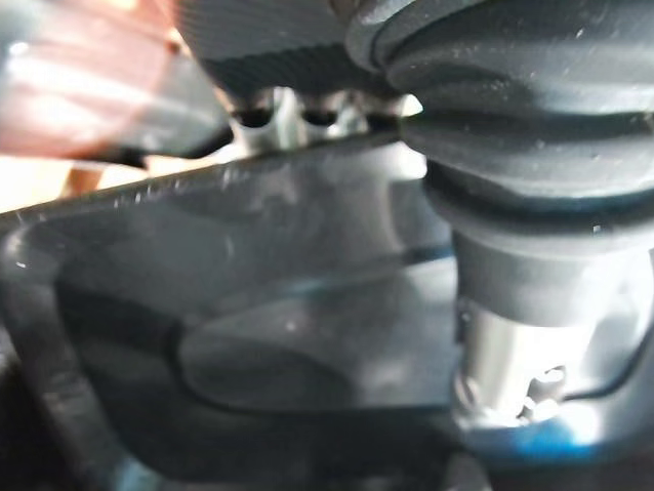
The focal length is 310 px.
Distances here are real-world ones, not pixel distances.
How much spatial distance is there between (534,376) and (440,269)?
0.059 metres

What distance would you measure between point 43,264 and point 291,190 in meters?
0.096

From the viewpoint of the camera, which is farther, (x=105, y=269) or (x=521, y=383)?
(x=105, y=269)

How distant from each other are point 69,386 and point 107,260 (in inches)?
2.34

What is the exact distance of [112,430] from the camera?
140 mm

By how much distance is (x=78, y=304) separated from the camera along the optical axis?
0.411 feet

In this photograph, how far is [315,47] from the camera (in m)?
0.070

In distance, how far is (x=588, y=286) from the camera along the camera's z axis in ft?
0.234

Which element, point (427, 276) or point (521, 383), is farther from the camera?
point (427, 276)

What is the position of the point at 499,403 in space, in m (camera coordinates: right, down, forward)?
(0.050, 0.046, 0.087)

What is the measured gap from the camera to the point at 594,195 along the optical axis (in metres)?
0.058

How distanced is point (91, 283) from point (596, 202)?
158 millimetres

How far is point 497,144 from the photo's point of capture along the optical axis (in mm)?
57

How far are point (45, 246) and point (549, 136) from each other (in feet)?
0.502

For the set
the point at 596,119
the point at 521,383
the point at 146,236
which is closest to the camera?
the point at 596,119

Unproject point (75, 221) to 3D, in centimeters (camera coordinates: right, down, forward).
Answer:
(-8.7, -0.8, 11.1)

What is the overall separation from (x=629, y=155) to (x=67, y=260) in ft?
0.563

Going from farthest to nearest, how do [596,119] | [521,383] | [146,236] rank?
[146,236] > [521,383] > [596,119]

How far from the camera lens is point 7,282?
116 mm

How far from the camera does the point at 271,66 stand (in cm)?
7.7

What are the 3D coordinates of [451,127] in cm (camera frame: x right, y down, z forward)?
(2.5, -2.4, 6.3)

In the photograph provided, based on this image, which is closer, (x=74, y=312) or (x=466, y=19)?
(x=466, y=19)

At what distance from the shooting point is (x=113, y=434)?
141 millimetres
